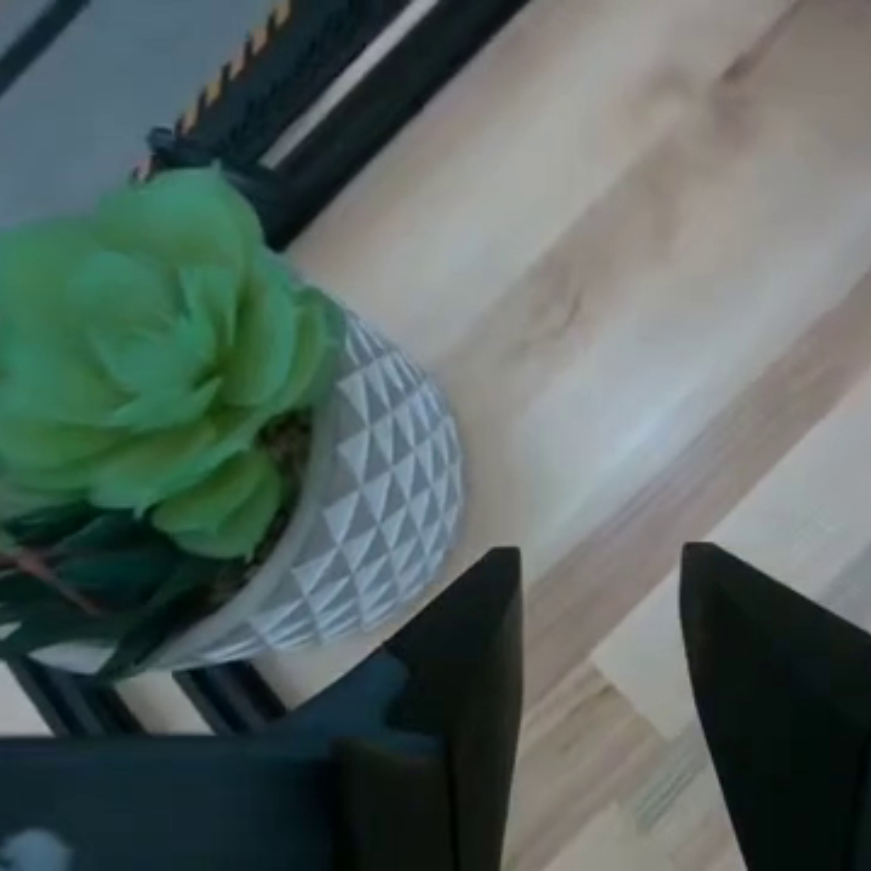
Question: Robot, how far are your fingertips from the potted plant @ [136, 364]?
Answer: ~13.5 centimetres

